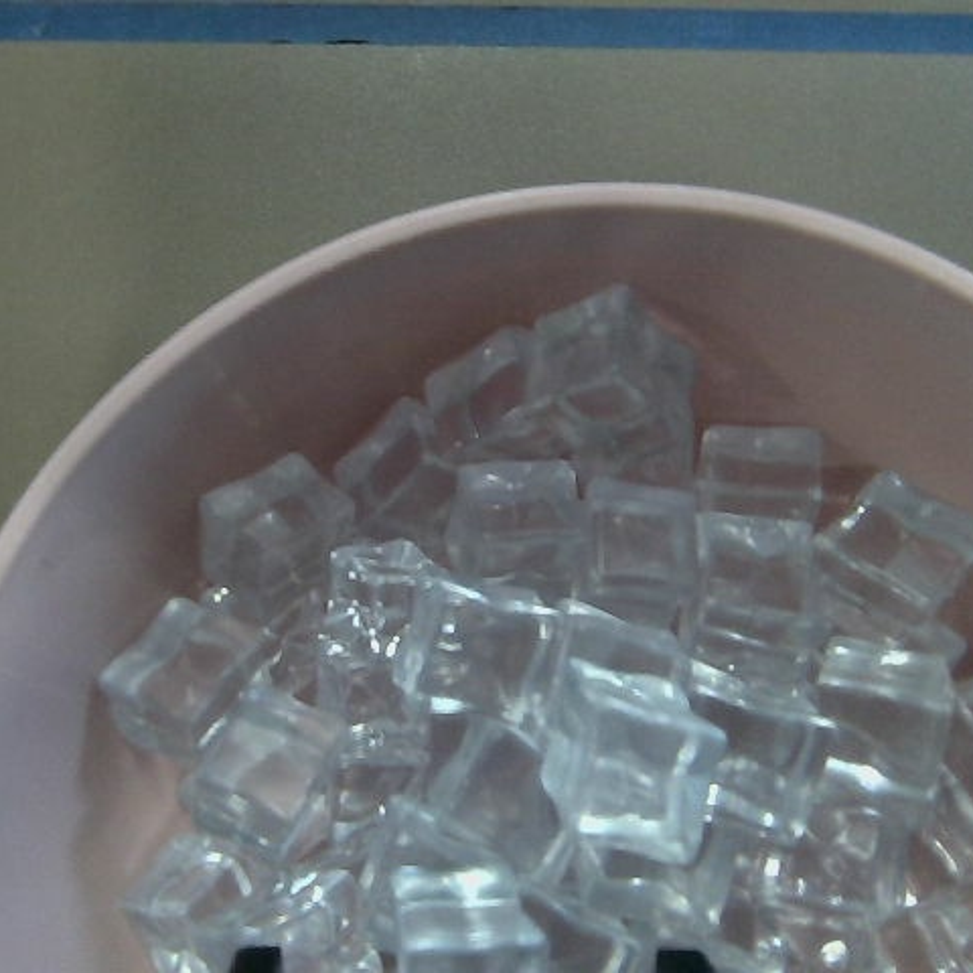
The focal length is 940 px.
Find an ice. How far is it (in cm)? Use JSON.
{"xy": [175, 680], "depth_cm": 17.6}
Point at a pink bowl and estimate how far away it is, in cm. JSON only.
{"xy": [824, 323], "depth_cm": 15.3}
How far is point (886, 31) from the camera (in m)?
0.233
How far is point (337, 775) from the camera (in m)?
0.174
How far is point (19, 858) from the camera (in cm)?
15.4
